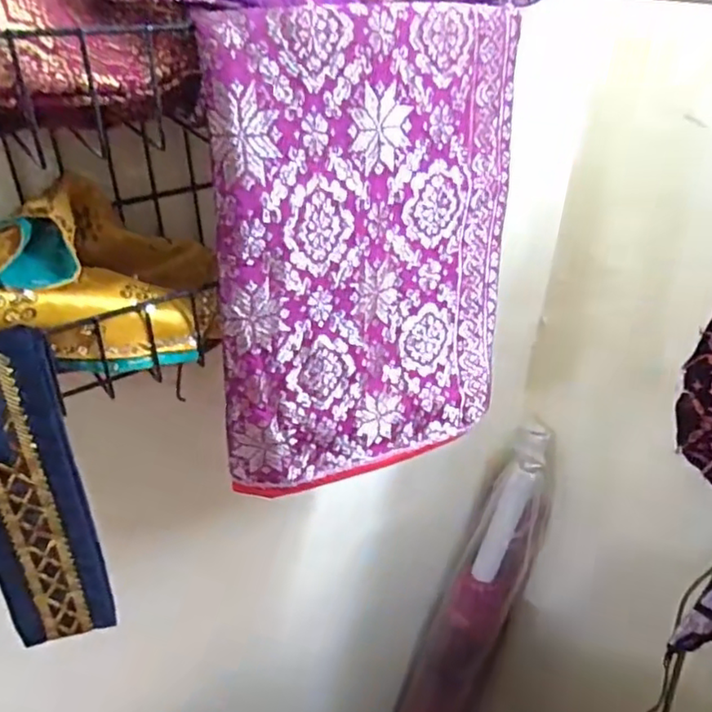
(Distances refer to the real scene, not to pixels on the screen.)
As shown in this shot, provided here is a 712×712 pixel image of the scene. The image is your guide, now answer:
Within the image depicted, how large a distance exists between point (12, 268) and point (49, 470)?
0.107m

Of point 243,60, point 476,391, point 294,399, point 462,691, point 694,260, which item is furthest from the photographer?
point 462,691

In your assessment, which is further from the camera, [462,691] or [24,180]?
[462,691]

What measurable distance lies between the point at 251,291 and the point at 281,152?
0.246 ft

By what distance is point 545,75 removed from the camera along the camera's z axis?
2.139ft

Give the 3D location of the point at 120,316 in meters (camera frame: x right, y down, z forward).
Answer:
(-0.121, -0.020, 0.326)

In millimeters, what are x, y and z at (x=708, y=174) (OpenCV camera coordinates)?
(321, -166, 563)

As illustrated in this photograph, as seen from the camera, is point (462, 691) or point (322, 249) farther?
point (462, 691)

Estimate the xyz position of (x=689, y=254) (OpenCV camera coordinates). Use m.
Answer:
(0.322, -0.098, 0.595)

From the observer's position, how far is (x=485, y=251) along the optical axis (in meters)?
0.438

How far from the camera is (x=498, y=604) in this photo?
838 mm

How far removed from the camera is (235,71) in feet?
0.961

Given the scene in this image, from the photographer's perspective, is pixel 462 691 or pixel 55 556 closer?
pixel 55 556

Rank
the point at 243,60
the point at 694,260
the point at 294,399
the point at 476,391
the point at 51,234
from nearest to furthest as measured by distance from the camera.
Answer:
the point at 243,60, the point at 51,234, the point at 294,399, the point at 476,391, the point at 694,260

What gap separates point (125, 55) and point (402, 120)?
0.488 feet

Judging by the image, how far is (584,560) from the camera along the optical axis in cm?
93.9

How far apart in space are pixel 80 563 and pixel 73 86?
24.1 centimetres

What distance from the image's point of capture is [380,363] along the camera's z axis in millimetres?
426

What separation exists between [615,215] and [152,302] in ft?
1.684

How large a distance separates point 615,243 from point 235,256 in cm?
48.1

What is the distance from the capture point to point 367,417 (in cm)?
43.8

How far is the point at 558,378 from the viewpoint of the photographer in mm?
764

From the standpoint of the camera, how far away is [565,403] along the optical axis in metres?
0.769
